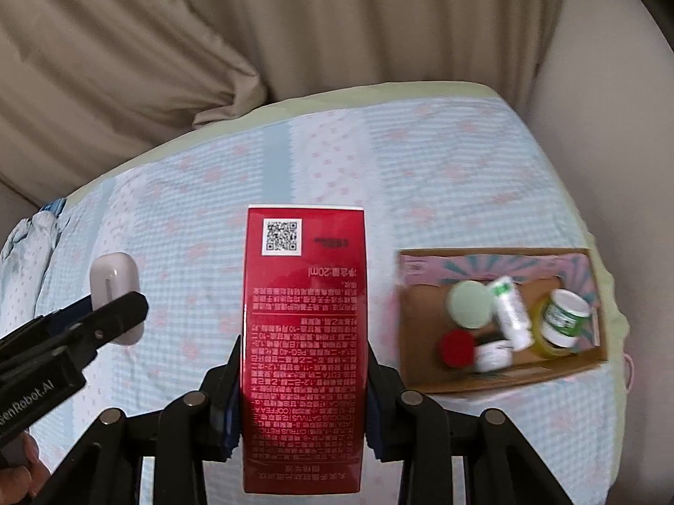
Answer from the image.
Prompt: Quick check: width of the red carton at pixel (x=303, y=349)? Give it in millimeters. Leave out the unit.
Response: 36

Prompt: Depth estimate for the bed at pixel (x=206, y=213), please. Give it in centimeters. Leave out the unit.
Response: 56.3

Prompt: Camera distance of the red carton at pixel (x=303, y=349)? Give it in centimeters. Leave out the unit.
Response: 7.8

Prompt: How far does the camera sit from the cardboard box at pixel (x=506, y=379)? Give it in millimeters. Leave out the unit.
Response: 244

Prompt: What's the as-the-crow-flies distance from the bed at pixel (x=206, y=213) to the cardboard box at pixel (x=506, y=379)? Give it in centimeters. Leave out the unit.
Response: 58.1

